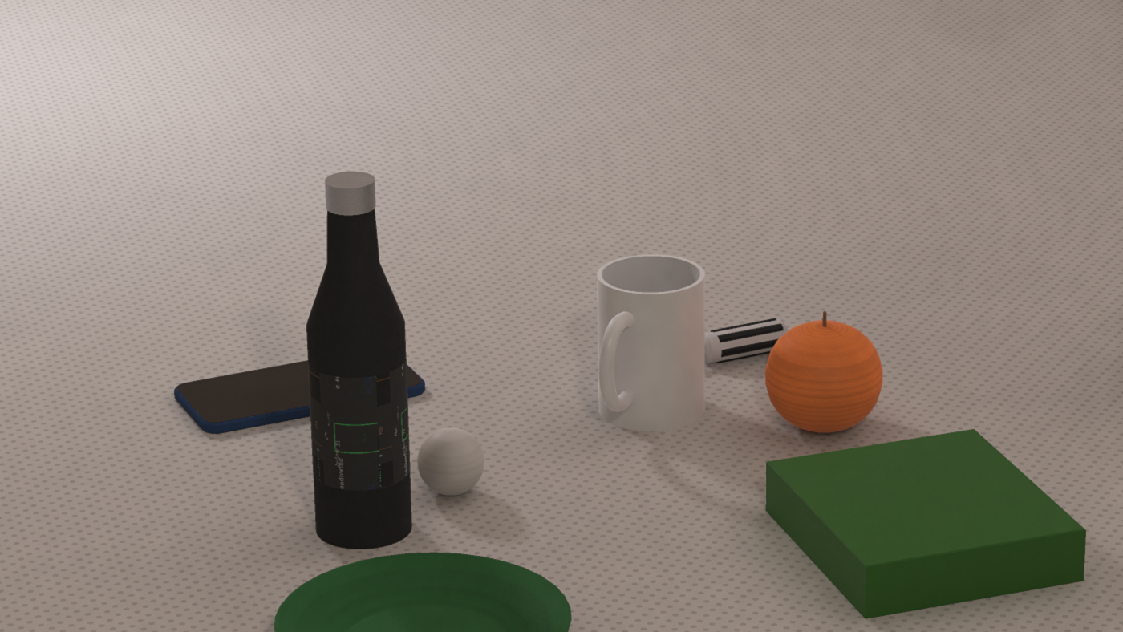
- the screwdriver at (743, 340) observed depth (metres): 2.39
- Euclidean distance the ball at (451, 461) to the bottle at (358, 381) (metres): 0.12
- real distance pixel (370, 477) to the box at (924, 523) (metres): 0.34
- the bottle at (358, 381) distance from viewpoint (metres): 2.09
- farther item, the box at (924, 523) vs pixel (568, 22): pixel (568, 22)
- greater camera distance (pixel (54, 316), pixel (375, 574)): pixel (54, 316)
